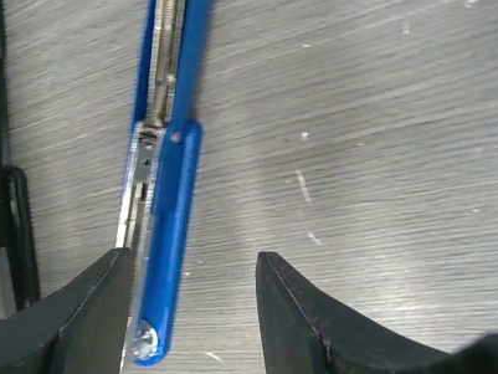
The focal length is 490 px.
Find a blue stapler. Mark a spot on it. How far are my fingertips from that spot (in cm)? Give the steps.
Where the fingertips would meet: at (192, 261), depth ~ 14.9 cm
Blue stapler: at (165, 132), depth ~ 23.9 cm
Ahead = object depth - fingertip depth = 23.9 - 14.9 = 9.0 cm
Right of the fingertips ~ -1.4 cm
Down from the fingertips ~ -5.2 cm
Distance = sqrt(ahead**2 + right**2 + down**2) = sqrt(9.0**2 + (-1.4)**2 + (-5.2)**2) = 10.5 cm
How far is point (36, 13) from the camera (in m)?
0.29
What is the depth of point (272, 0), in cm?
23.0
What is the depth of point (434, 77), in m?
0.21
